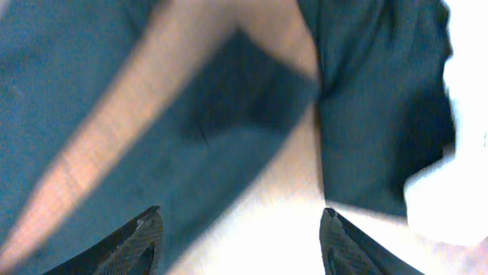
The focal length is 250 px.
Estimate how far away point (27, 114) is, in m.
0.229
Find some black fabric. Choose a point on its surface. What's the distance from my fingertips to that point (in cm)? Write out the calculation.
Where the fingertips would meet: at (241, 227), depth ≈ 9.5 cm
Black fabric: at (382, 40), depth ≈ 15.4 cm
Forward = object depth - fingertip depth = 15.4 - 9.5 = 5.9 cm
Right of the fingertips ≈ 8.8 cm
Down from the fingertips ≈ -9.5 cm
Straight-line distance = √(forward² + right² + down²) = √(5.9² + 8.8² + (-9.5)²) = 14.2 cm
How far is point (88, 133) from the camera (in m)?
0.217
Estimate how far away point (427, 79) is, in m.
0.159
